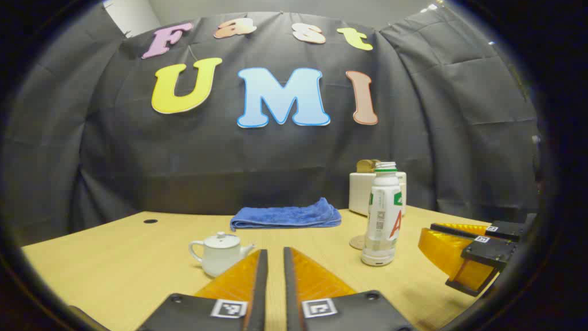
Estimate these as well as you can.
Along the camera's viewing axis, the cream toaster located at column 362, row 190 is 26 inches out.
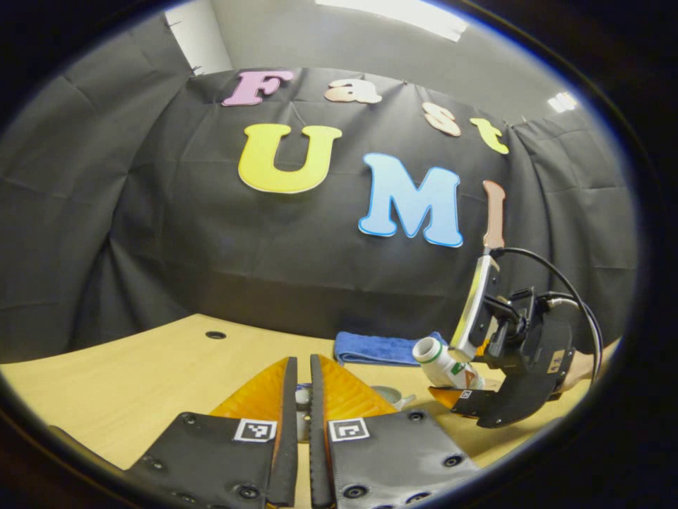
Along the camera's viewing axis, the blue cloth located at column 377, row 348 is 23 inches out.
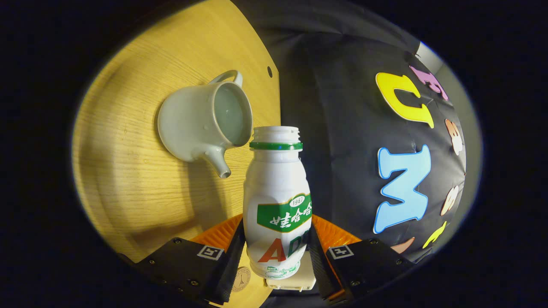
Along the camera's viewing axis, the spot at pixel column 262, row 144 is 3 inches out.
